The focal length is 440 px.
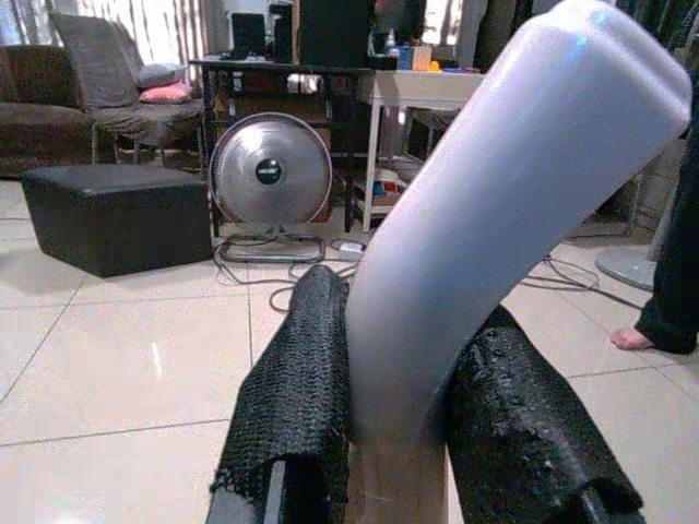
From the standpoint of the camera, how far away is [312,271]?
86mm

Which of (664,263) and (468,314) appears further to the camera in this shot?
(664,263)

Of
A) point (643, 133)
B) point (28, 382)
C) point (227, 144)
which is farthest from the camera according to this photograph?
point (227, 144)

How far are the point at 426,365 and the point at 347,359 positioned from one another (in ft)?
0.040

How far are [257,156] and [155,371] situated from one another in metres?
0.755

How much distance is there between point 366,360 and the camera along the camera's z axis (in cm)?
6.9

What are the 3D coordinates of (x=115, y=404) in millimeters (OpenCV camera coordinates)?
(-484, 297, 903)

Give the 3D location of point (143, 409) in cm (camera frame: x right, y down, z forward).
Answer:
(-42.2, 30.6, 89.6)

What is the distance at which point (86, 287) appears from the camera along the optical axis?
1.294 metres

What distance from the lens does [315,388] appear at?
59mm

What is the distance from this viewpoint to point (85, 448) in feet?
2.658

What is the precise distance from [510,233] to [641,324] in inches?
54.63

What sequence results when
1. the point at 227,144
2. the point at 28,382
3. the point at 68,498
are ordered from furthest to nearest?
the point at 227,144 > the point at 28,382 > the point at 68,498

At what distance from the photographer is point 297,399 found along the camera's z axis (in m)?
0.057

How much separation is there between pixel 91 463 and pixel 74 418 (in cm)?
12.6

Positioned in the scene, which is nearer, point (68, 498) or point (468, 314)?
point (468, 314)

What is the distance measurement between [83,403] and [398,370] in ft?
3.409

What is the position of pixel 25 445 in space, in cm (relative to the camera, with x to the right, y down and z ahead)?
(-59.7, 34.1, 80.8)

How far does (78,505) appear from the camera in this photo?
71.7 centimetres

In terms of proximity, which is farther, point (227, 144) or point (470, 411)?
point (227, 144)

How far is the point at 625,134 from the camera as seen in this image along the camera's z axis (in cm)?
5.9

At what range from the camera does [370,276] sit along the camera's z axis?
6.9 centimetres

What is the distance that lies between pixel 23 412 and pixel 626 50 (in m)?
1.116
